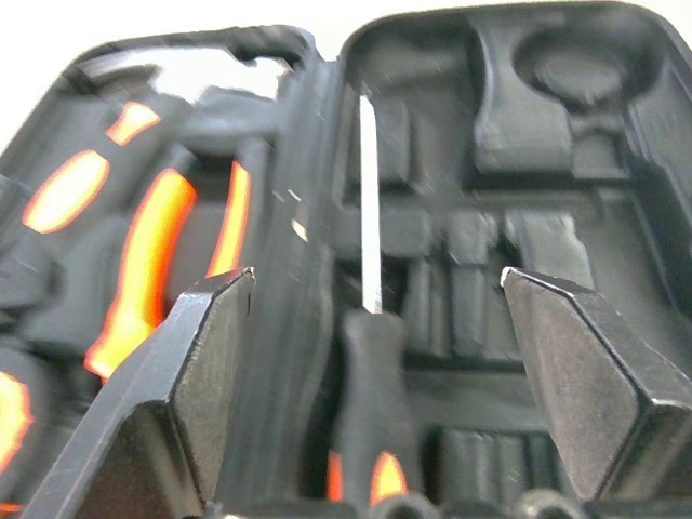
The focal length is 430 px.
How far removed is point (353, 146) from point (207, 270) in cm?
8.0

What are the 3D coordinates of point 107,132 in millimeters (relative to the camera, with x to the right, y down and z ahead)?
(-115, -62, 204)

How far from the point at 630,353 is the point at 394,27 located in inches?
7.35

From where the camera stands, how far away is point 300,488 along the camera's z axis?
117 millimetres

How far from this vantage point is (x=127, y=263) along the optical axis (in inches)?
6.26

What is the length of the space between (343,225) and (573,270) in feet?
0.257

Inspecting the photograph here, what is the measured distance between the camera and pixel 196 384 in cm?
7.5

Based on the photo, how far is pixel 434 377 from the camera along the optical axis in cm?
14.1

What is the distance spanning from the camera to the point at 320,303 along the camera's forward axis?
0.471ft

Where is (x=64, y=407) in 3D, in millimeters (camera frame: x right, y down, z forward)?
(-95, 49, 142)

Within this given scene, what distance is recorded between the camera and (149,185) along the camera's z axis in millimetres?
181

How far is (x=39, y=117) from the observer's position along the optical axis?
0.215 m

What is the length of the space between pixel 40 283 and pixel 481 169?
6.96 inches

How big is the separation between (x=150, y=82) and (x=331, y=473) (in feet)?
0.692

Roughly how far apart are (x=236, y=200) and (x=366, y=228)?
0.051m

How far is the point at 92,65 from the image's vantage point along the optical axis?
0.768ft

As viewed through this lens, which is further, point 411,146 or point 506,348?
point 411,146

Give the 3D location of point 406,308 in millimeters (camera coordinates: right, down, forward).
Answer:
(20, 16, 143)

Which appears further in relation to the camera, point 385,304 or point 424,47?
point 424,47

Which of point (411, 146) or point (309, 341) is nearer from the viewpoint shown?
point (309, 341)

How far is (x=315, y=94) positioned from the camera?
0.189 metres
